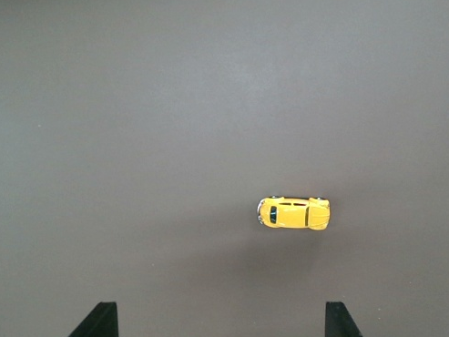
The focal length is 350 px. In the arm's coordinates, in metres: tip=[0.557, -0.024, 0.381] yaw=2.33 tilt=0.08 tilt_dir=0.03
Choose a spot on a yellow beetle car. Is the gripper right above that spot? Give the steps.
Yellow beetle car: pixel (277, 212)
Where the gripper would land: (252, 178)
Error right in the picture ≈ 0.037 m
Error up in the picture ≈ -0.048 m
Picture right, in the arm's axes = (cos(yaw), sin(yaw)) = (cos(2.33), sin(2.33)) = (-0.688, 0.725)
Picture up, in the arm's axes = (-sin(yaw), cos(yaw)) = (-0.725, -0.688)
Move = error right · picture right + error up · picture up = 0.037 · (-0.688, 0.725) + (-0.048) · (-0.725, -0.688) = (0.009, 0.060) m
New position = tip + move = (0.557, -0.024) + (0.009, 0.060) = (0.566, 0.036) m
Length of the move = √(0.009² + 0.060²) = 0.061 m
Lined up (within 0.02 m)? 0.061 ≥ 0.02, so no
